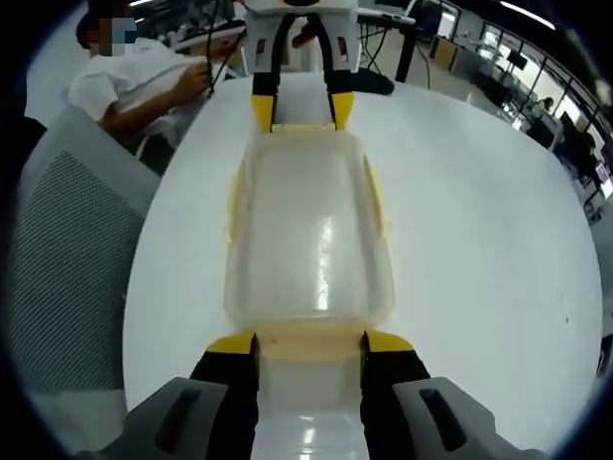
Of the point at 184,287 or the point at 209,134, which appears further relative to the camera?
the point at 209,134

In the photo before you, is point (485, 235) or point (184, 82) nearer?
point (485, 235)

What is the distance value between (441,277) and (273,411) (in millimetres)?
174

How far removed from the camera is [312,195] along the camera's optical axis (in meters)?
0.155

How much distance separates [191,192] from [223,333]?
0.142 m

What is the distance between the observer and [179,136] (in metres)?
0.492

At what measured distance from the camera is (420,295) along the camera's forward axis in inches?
5.74

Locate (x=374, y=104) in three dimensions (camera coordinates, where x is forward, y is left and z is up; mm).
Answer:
(271, -104, 194)

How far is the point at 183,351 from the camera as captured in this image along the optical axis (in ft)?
0.413

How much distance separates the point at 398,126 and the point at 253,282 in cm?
26.5

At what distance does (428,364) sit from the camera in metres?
0.120

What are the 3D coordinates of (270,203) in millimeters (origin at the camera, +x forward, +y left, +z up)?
(151, 26, 19)

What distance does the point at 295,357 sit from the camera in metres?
0.105

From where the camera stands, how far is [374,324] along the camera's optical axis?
128mm

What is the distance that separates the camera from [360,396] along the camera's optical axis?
4.45 inches

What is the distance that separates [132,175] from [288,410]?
10.85 inches

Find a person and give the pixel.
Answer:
[135,72]
